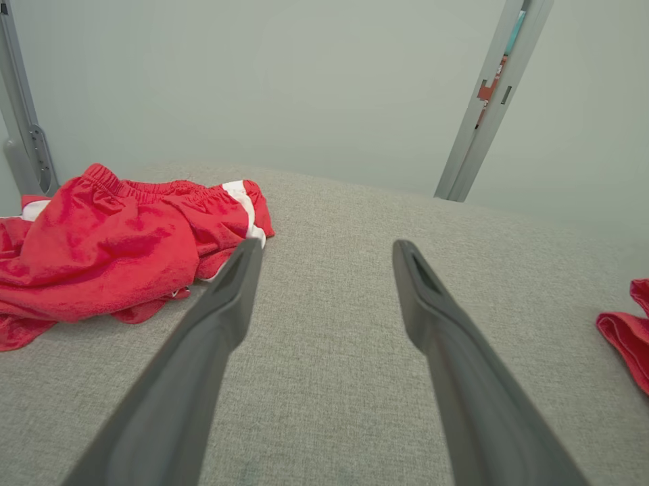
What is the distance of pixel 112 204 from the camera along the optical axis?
27.1 cm

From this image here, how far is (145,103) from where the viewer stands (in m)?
0.704

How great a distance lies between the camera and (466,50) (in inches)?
23.89

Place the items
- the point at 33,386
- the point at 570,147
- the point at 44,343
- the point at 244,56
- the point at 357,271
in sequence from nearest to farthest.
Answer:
1. the point at 33,386
2. the point at 44,343
3. the point at 357,271
4. the point at 244,56
5. the point at 570,147

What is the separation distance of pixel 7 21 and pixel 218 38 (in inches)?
17.43

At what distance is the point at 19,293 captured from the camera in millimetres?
188

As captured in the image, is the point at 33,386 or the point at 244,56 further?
the point at 244,56

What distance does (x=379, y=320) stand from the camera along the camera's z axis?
0.816ft

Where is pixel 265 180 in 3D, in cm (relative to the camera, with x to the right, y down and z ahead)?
(-7.7, -8.1, 42.4)

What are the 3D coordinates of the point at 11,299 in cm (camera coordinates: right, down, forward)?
(-18.6, 3.4, 18.6)

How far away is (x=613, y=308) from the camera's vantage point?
0.306 meters

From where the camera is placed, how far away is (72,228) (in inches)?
9.30

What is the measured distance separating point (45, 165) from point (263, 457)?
96.4 cm

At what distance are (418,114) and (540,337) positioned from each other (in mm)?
539

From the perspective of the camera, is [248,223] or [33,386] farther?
[248,223]

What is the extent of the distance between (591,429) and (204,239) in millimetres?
288

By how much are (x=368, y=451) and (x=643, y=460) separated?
17.3cm

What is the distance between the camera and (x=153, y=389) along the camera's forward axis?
0.061 m

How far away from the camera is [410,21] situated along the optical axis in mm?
587

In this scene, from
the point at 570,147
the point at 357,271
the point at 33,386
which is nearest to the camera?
the point at 33,386

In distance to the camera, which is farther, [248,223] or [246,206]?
[246,206]

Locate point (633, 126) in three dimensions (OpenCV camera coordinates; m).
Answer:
(0.630, -0.238, 0.658)

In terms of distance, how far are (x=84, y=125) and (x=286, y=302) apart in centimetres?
79.7
